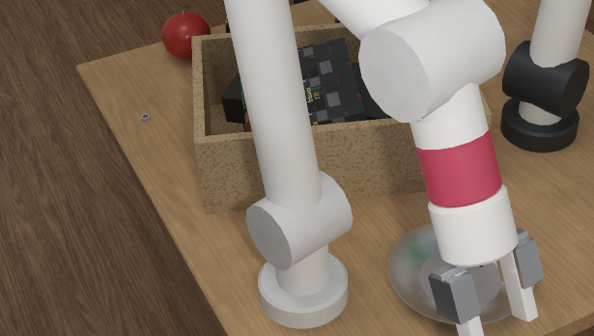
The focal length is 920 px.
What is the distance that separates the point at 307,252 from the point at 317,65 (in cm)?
37.9

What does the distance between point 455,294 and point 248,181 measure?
0.483 m

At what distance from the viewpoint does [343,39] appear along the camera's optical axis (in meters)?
1.337

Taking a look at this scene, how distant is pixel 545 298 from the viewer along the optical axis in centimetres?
108.9

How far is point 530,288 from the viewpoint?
0.814 meters

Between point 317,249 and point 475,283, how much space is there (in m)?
0.220

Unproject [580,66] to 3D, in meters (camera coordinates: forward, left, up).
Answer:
(1.237, -0.384, 0.138)

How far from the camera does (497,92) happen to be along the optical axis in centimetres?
142.0

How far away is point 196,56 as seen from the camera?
4.309ft

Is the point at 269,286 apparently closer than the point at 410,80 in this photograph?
No

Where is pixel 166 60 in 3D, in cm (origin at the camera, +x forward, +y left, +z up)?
(153.2, 21.6, 17.8)

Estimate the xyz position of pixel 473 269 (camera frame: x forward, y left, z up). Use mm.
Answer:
(1125, -216, -125)

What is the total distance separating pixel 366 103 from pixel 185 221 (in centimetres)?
28.5

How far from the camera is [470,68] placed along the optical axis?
2.367 feet

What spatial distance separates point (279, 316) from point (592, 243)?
41.0cm

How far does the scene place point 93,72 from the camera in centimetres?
151.3

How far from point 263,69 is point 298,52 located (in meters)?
0.441

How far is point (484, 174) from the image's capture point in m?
0.749

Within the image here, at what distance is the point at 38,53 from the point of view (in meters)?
2.778
